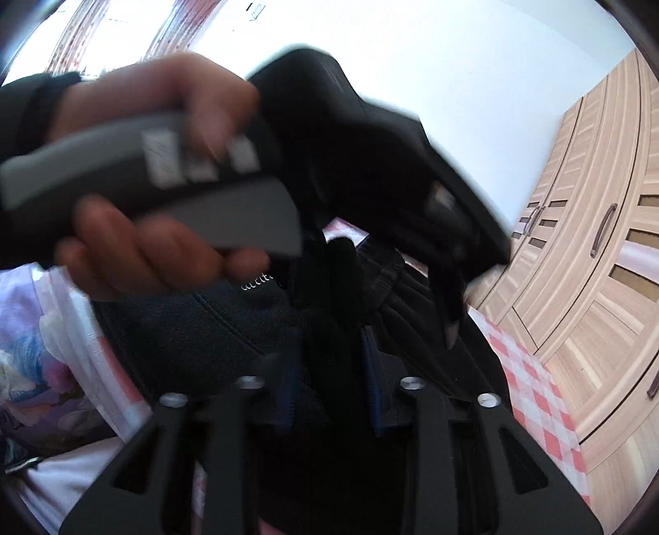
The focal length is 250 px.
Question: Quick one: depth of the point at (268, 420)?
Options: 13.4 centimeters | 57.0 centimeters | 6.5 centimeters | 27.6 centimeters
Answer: 6.5 centimeters

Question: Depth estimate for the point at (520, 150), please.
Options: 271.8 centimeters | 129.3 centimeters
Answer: 129.3 centimeters

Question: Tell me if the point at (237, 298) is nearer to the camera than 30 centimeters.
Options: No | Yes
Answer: Yes

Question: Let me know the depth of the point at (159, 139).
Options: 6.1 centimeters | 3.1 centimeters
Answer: 6.1 centimeters

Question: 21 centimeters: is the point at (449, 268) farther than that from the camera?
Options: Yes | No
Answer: No

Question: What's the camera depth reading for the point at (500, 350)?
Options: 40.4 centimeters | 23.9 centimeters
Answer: 40.4 centimeters

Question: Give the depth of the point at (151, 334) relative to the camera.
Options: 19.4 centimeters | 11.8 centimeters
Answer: 11.8 centimeters

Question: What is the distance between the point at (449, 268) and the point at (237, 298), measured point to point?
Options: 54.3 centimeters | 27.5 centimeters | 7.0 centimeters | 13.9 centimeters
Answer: 13.9 centimeters

